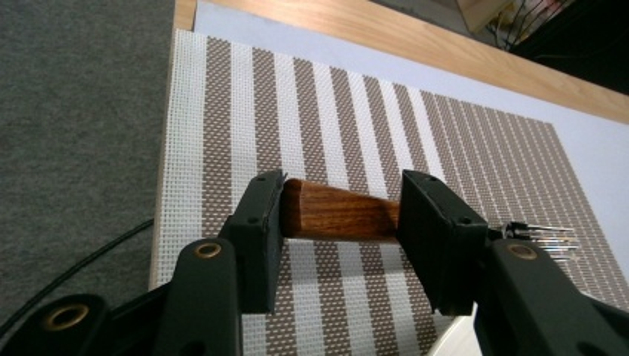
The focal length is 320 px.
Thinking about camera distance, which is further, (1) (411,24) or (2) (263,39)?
(1) (411,24)

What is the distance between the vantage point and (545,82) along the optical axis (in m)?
0.363

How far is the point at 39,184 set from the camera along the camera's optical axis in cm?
69.3

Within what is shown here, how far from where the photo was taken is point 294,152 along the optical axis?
0.154 meters

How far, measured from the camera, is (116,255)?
2.306ft

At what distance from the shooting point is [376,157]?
175 millimetres

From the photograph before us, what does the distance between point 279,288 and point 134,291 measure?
2.318 feet

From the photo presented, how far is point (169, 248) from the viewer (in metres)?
0.115

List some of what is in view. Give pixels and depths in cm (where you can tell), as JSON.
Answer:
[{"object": "striped placemat", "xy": [334, 126], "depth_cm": 17.1}, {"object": "fork", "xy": [341, 215]}]

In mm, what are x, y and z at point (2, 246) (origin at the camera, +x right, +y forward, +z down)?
(-616, 631, 135)

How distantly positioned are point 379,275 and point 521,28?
2477mm

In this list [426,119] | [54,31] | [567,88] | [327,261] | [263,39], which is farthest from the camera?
[54,31]

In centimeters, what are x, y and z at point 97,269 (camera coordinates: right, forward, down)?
(-46.2, 67.9, 19.3)

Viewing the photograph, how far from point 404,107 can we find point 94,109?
2.839ft

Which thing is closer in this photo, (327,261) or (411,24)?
(327,261)

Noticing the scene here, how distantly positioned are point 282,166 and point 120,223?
73.1cm

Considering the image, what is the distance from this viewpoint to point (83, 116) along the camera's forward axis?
785 mm

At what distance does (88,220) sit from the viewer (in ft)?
2.318
